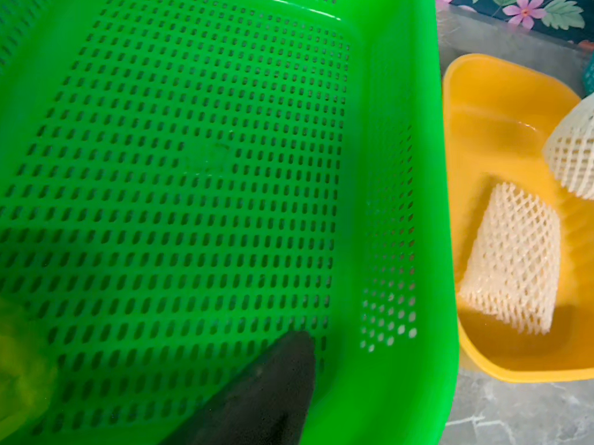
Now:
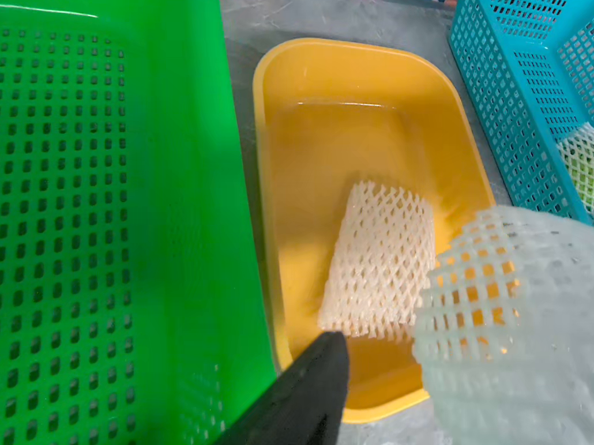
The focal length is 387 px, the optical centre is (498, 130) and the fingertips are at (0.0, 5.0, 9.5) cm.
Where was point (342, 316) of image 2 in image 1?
[480, 290]
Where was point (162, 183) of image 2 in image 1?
[368, 146]
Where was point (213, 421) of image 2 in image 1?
[401, 329]
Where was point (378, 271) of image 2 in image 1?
[514, 261]
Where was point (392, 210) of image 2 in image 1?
[528, 212]
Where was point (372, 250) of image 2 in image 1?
[510, 241]
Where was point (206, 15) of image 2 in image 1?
[428, 27]
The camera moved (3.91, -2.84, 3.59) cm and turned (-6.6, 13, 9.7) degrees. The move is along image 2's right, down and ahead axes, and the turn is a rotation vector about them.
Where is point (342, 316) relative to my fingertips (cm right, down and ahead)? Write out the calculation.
In image 1: (480, 290)
Lens distortion: small
Without the rotation = (480, 290) rotated by (6.6, -13, -9.7) degrees = (416, 252)
Parallax in x = 416 - 342 = 74 px
Pixels from centre = 416 - 498 = -82 px
Depth = (focal length * move right - pixels from centre * move ahead) / parallax = (387 * 3.91 - (-82) * 3.59) / 74 = (1513.17 - (-294.38)) / 74 = 1807.55 / 74 = 24.4 cm
Right of the camera: about -9.8 cm
Down from the camera: about 11.0 cm
From the fingertips = (right, down, depth) - fingertips = (-9.8, 11.0, 24.4) - (0.0, 5.0, 9.5) = (-9.8, 6.0, 14.9) cm
Between the fingers? no
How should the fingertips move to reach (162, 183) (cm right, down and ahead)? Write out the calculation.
In image 1: (368, 146)
Lens distortion: small
Without the rotation = (368, 146) rotated by (6.6, -13, -9.7) degrees = (262, 133)
Parallax in x = 262 - 162 = 100 px
Pixels from centre = 262 - 498 = -236 px
Depth = (focal length * move right - pixels from centre * move ahead) / parallax = (387 * 3.91 - (-236) * 3.59) / 100 = (1513.17 - (-847.24)) / 100 = 2360.41 / 100 = 23.6 cm
Right of the camera: about -20.5 cm
Down from the camera: about 3.0 cm
From the fingertips = (right, down, depth) - fingertips = (-20.5, 3.0, 23.6) - (0.0, 5.0, 9.5) = (-20.5, -2.0, 14.1) cm
Between the fingers? no
